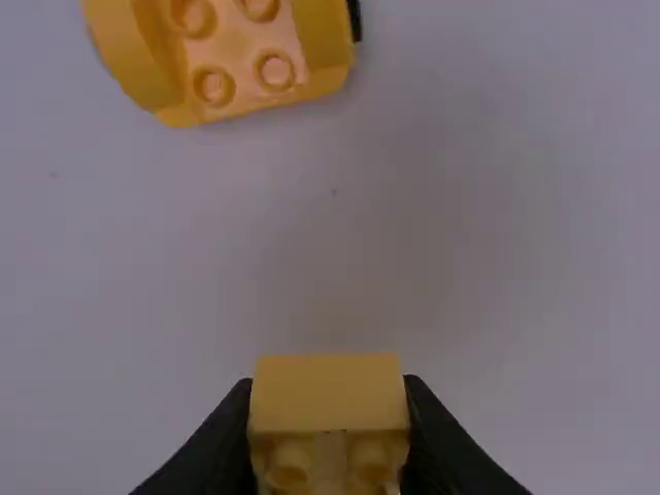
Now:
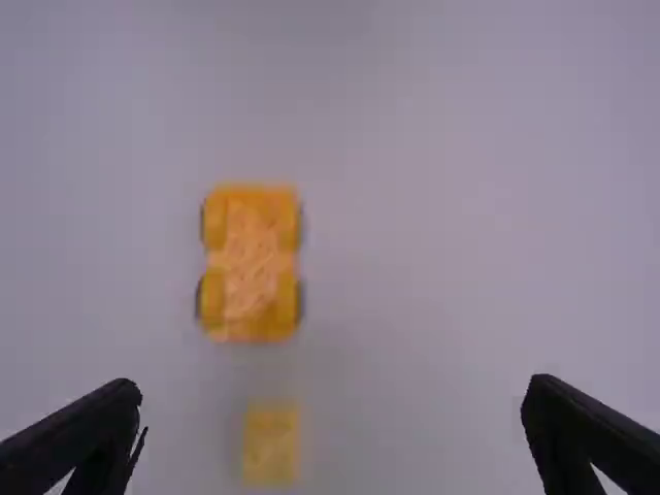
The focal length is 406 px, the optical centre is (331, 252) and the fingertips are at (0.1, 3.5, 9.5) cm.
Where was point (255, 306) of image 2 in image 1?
[236, 28]
